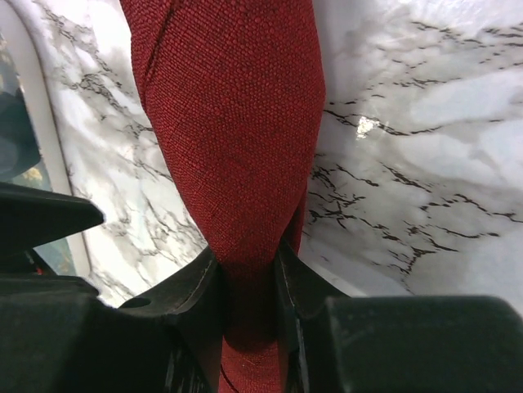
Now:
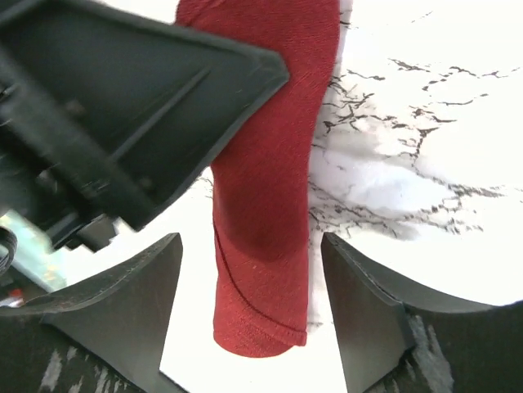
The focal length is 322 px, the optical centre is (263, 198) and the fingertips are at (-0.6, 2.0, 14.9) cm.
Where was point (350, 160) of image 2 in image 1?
[334, 253]
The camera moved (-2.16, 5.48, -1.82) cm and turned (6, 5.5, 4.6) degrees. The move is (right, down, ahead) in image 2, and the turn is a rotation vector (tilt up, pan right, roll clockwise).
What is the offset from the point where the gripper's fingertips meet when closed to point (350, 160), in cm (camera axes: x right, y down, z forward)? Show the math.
Same point in image 1: (334, 253)
Lens distortion: small
Corrected for the turn = (334, 253) rotated by (-6, -5.5, -4.6) degrees = (309, 282)
Shift in y = 282 - 160 = 122 px
Pixels from centre = 282 - 198 = 84 px
Depth = (focal length * move down - pixels from centre * move ahead) / shift = (322 * 5.48 - 84 * (-1.82)) / 122 = (1764.56 - (-152.88)) / 122 = 1917.44 / 122 = 15.7 cm
Right of the camera = (x - centre x) * depth / focal length = (350 - 263) * 15.7 / 322 = 4.2 cm
Down from the camera = (y - centre y) * depth / focal length = (160 - 198) * 15.7 / 322 = -1.9 cm
Offset = (right, down, depth) - fingertips = (4.2, -1.9, 15.7) - (-0.6, 2.0, 14.9) = (4.8, -3.9, 0.8) cm
Between the fingers? no
